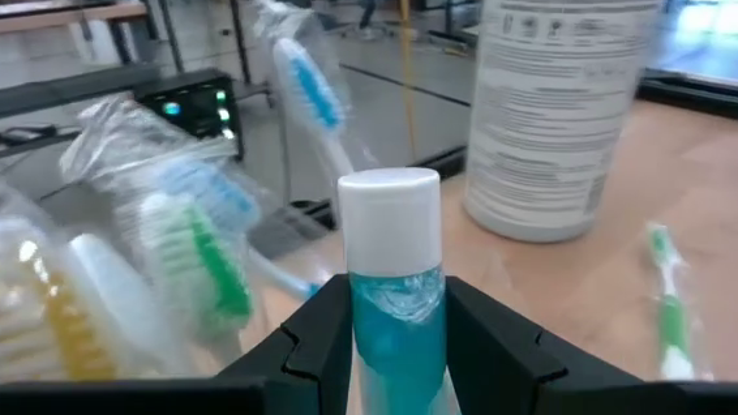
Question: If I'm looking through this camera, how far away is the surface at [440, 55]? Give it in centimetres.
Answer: The camera is 417.0 cm from the surface at [440, 55].

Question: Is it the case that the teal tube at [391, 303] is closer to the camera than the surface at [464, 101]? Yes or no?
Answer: Yes.

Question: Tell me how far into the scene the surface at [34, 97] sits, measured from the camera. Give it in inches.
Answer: Close to 73.5 in.

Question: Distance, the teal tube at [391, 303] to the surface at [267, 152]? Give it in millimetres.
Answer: Looks like 2464 mm.

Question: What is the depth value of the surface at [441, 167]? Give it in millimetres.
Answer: The depth is 407 mm.

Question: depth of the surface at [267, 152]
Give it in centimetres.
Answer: Roughly 245.6 cm from the viewpoint.

